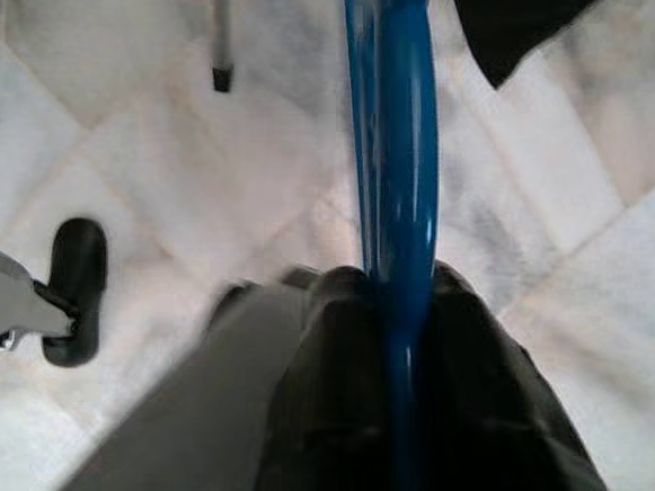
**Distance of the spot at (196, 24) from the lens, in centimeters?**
57.0 centimeters

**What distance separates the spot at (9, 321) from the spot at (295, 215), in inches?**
13.3 inches

